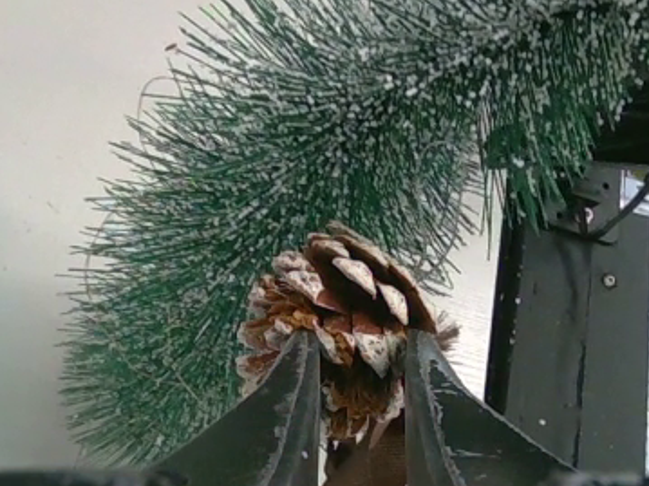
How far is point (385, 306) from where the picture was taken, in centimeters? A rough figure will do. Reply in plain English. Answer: I'd estimate 15 centimetres.
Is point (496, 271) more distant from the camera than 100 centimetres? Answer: no
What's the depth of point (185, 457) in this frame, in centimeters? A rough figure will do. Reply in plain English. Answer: About 8 centimetres.
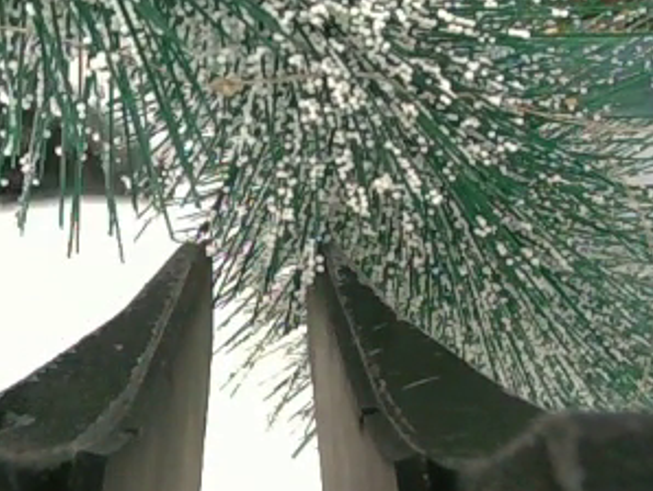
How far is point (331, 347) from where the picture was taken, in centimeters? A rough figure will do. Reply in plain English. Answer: I'd estimate 10 centimetres.
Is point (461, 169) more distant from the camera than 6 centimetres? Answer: yes
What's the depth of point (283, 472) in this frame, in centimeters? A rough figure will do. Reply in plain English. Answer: About 43 centimetres.
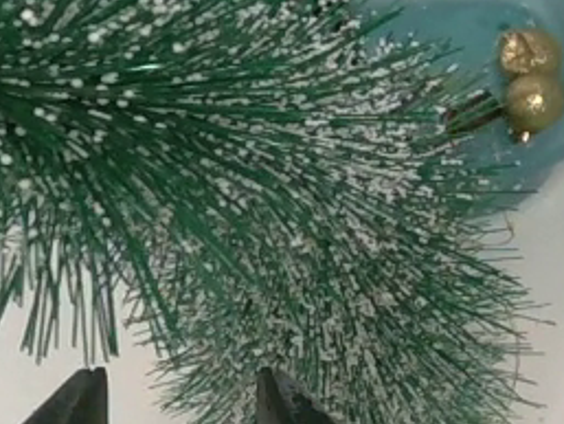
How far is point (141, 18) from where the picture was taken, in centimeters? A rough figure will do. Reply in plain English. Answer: I'd estimate 14 centimetres.
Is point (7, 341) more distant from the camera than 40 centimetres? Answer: yes
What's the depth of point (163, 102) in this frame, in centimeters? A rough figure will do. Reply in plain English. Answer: About 15 centimetres.
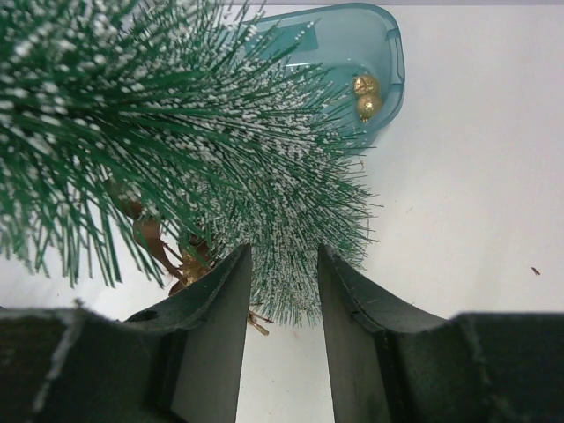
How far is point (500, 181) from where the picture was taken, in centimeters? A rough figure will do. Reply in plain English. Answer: I'd estimate 42 centimetres.
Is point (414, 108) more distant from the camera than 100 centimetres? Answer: no
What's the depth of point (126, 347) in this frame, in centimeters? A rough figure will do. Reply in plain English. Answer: About 4 centimetres.
